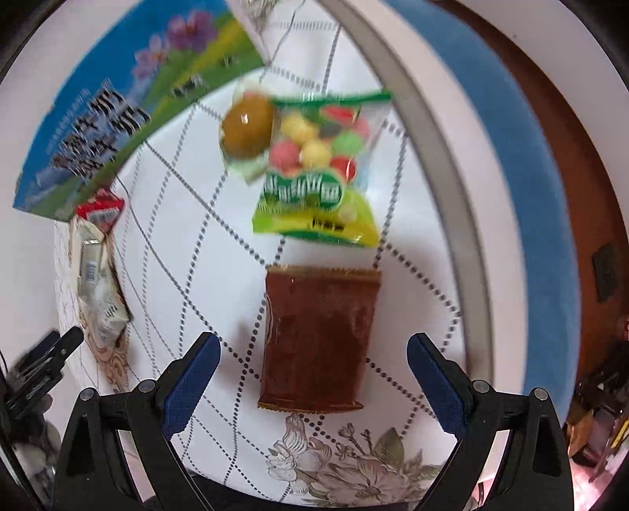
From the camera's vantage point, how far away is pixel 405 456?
11.9 cm

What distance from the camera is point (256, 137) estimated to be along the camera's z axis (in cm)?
13.6

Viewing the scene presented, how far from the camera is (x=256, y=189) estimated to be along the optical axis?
150mm

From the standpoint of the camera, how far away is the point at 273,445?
0.139 m

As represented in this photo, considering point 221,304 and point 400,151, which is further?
point 221,304

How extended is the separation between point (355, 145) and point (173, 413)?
13.8cm

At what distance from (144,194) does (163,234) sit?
5.3cm

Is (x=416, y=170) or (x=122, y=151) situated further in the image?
(x=122, y=151)

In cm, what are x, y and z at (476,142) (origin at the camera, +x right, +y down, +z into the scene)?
(8.9, -6.6, 9.6)

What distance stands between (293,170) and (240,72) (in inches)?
4.85

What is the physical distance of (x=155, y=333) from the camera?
0.172m

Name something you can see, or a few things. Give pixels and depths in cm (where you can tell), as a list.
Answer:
- white quilted bedspread [189, 204]: 16.2 cm
- printed blue-and-green box [118, 106]
- green candy bag [319, 169]: 11.5 cm
- brown packet [320, 340]: 12.3 cm
- egg-shaped snack [248, 126]: 13.2 cm
- quilted cloth [417, 244]: 11.2 cm

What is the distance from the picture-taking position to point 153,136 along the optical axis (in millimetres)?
173

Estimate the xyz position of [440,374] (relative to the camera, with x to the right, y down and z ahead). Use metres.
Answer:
(0.047, 0.040, 0.073)

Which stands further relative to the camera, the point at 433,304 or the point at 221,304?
the point at 221,304

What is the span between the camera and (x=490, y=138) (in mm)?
97

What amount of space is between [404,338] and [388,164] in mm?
90

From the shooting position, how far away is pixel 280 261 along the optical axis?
141 millimetres
